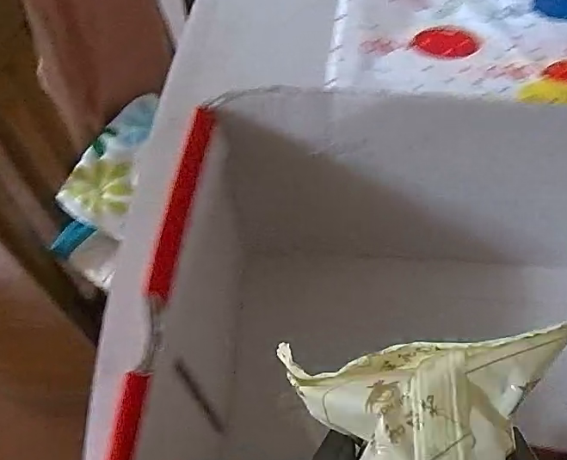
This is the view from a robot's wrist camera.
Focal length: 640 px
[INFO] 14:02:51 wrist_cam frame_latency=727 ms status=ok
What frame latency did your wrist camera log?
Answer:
My wrist camera logged a frame latency of 727 ms.
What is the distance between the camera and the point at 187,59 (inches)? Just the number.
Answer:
18.0
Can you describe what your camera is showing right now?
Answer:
I'm looking down into a pale, open box with red strips along its left edge, and a pale yellow packet is between the dark tips of my gripper. A white item with colourful dots lies beyond the box, and something with a green flower-like pattern is off to the left.
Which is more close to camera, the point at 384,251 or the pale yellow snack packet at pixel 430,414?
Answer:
pale yellow snack packet at pixel 430,414
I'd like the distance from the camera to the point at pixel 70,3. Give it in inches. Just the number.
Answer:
24.3
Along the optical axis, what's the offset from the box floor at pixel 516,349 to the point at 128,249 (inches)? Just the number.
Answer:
9.2
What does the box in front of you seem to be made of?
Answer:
Cardboard, by the look of it
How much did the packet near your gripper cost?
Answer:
I can't tell from the photo
